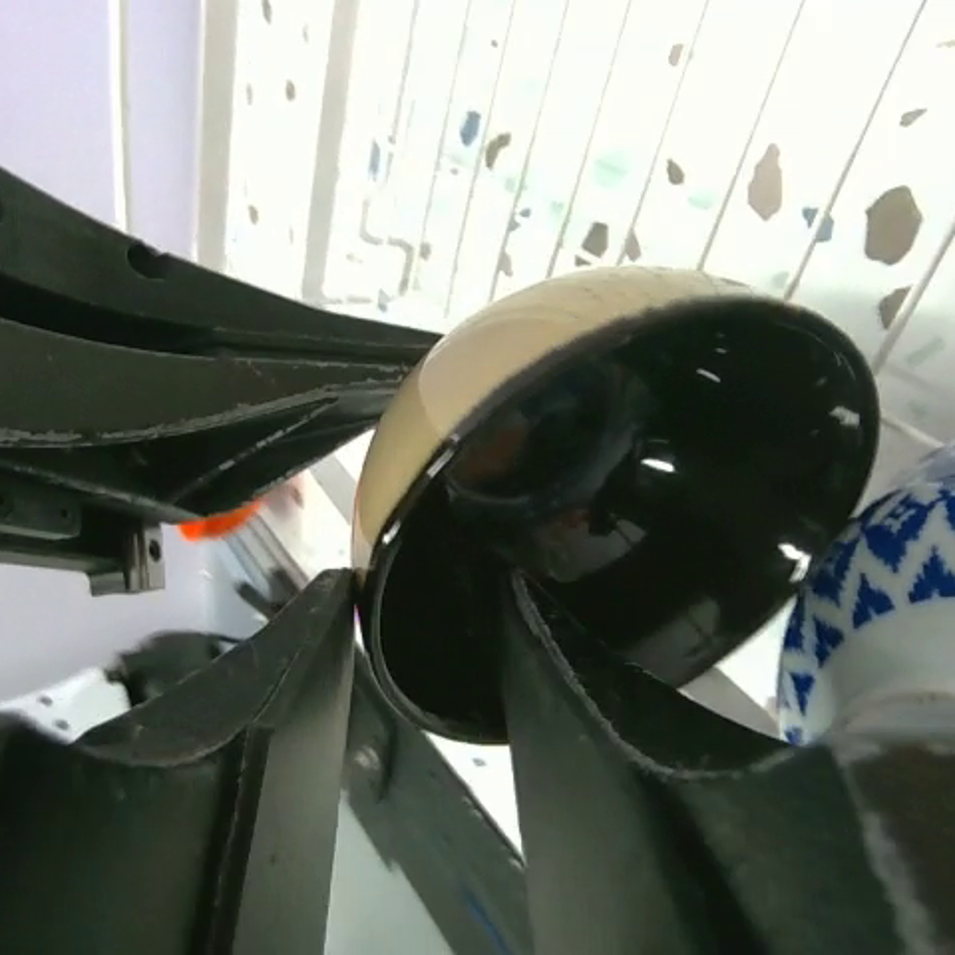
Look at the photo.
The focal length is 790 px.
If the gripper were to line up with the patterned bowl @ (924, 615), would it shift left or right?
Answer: Pretty sure it's right.
